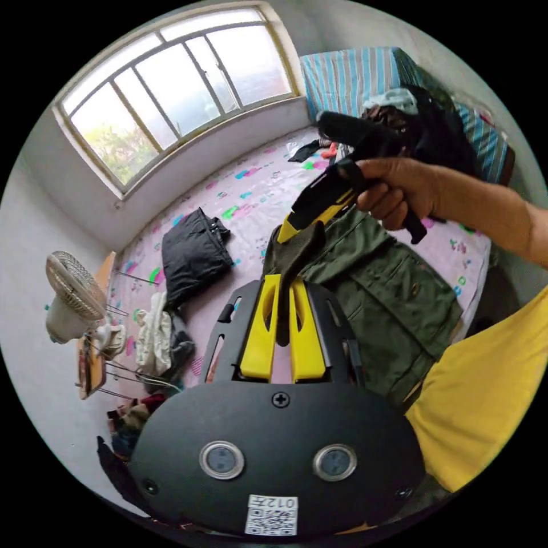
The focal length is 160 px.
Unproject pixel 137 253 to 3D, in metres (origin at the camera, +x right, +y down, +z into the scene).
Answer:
(-1.374, -0.247, 1.220)

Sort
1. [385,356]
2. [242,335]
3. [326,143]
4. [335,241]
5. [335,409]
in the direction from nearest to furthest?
1. [335,409]
2. [242,335]
3. [385,356]
4. [335,241]
5. [326,143]

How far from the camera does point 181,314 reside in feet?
2.310

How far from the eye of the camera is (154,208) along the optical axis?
4.467 feet

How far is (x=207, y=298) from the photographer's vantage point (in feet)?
2.304

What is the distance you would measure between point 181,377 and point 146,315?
0.329 m

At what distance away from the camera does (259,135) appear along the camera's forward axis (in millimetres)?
1348

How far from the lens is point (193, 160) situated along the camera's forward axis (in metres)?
1.228

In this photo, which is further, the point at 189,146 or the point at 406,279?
the point at 189,146

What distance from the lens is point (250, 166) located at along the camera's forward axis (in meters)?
1.236

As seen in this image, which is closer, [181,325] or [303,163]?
[181,325]

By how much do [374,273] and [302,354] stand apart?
1.808ft

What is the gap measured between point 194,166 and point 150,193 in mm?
542

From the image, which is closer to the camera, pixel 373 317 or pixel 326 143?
pixel 373 317

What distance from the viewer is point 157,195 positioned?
4.197 ft

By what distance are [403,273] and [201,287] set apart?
84.8 centimetres

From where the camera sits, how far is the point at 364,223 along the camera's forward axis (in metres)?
0.589

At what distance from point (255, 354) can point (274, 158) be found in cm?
155.8

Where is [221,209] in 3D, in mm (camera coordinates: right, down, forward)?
(-381, -486, 1021)

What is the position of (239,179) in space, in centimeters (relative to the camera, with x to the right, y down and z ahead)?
(-30.2, -82.6, 116.7)

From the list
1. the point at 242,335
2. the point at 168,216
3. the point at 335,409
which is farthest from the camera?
the point at 168,216

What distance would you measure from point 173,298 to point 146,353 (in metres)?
0.280

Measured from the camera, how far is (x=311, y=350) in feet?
0.229
